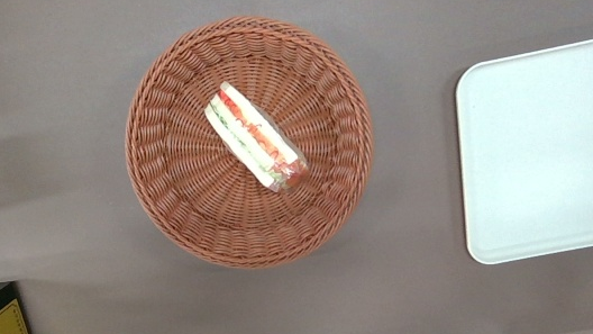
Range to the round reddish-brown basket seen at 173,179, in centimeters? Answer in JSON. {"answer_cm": 57.0}
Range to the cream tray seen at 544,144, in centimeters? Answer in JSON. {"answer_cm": 56.0}
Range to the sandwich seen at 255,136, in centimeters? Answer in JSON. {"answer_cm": 46.9}
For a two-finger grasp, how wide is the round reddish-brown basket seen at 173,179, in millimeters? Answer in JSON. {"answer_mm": 293}
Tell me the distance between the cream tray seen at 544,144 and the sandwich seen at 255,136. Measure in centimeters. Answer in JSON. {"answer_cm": 38.5}
